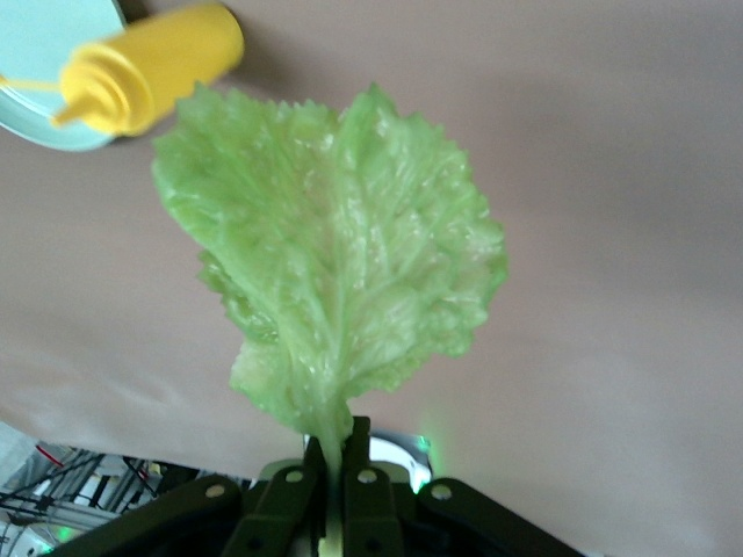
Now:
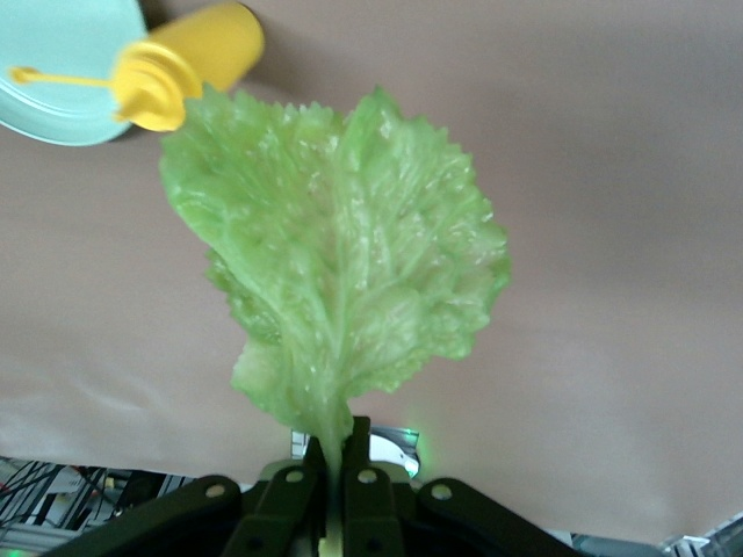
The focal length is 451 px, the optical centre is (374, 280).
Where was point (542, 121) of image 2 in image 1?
[541, 114]
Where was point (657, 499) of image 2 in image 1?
[695, 525]
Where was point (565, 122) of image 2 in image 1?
[567, 115]
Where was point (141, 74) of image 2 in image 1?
[87, 78]
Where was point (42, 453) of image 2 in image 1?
[76, 440]
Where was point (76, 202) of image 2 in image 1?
[84, 204]
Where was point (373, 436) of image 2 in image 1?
[381, 441]
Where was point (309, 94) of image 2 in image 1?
[299, 92]
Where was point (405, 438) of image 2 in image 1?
[417, 445]
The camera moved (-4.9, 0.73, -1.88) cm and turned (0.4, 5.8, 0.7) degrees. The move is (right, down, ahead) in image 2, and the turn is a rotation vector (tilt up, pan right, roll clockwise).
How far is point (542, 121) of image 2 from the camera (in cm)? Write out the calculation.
Match in image 1: (541, 114)
Lens distortion: small
Corrected for the turn = (541, 114) rotated by (-0.4, -5.8, -0.7) degrees = (489, 121)
Disparity in x = 489 - 542 = -53 px
Pixels from centre = 489 - 374 = 115 px
Depth = (focal length · move right - pixels from centre · move ahead) / disparity = (451 · (-4.9) - 115 · (-1.88)) / (-53) = (-2209.9 - (-216.2)) / (-53) = -1993.7 / (-53) = 37.6 cm
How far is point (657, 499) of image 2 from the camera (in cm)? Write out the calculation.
Match in image 1: (695, 525)
Lens distortion: small
Corrected for the turn = (695, 525) rotated by (-0.4, -5.8, -0.7) degrees = (634, 510)
Disparity in x = 634 - 657 = -23 px
Pixels from centre = 634 - 374 = 260 px
Depth = (focal length · move right - pixels from centre · move ahead) / disparity = (451 · (-4.9) - 260 · (-1.88)) / (-23) = (-2209.9 - (-488.8)) / (-23) = -1721.1 / (-23) = 74.8 cm
